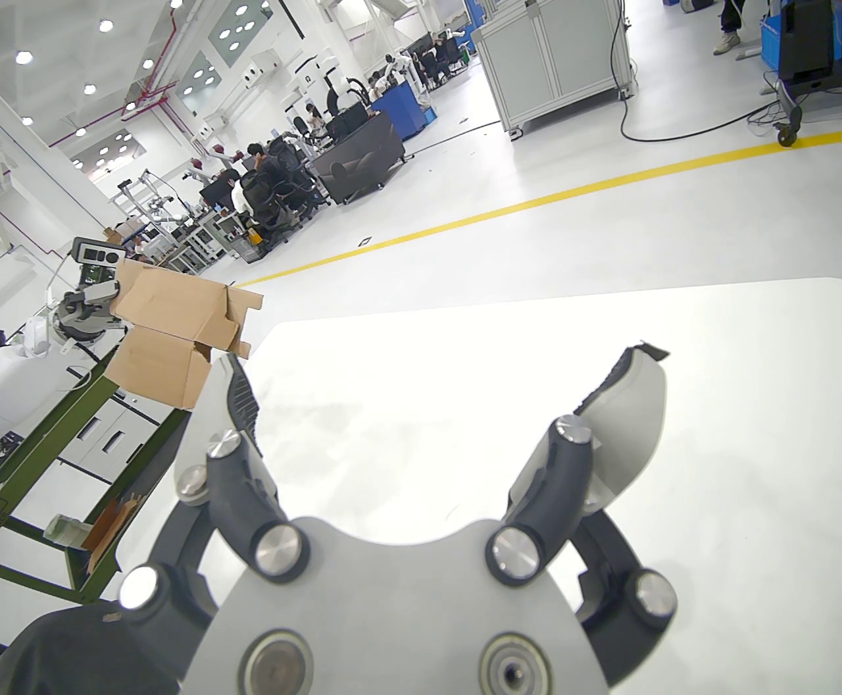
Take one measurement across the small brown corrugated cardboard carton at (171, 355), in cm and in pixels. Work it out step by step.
Actual size ≈ 15.2 cm
Edges: (159, 401), (192, 276)
Apparent size = sqrt((192 - 159)^2 + (401 - 276)^2) = 129 px
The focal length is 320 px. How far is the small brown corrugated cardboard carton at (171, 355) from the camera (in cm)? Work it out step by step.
Distance from the camera = focal length * actual size / apparent size = 320 * 15.2 / 129 = 37.7 cm
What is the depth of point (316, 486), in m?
0.426
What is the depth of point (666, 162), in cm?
146.1
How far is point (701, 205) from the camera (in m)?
1.170
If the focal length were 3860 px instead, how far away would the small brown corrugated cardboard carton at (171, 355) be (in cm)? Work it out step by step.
Distance from the camera = focal length * actual size / apparent size = 3860 * 15.2 / 129 = 454.8 cm
